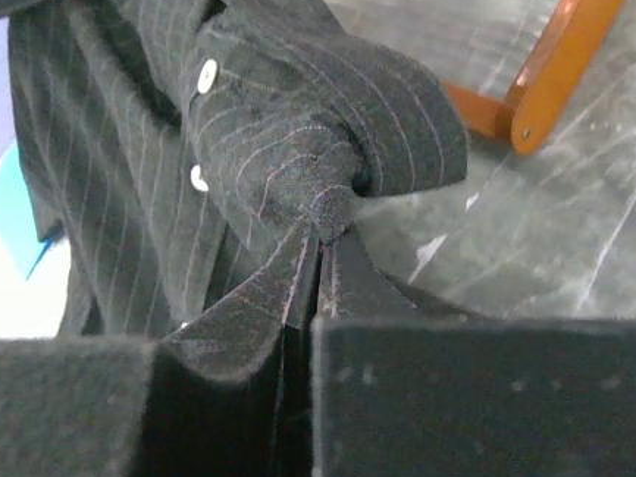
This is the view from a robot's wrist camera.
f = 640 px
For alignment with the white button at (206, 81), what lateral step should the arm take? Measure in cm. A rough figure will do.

4 left

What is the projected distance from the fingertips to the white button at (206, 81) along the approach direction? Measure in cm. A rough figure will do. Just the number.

7

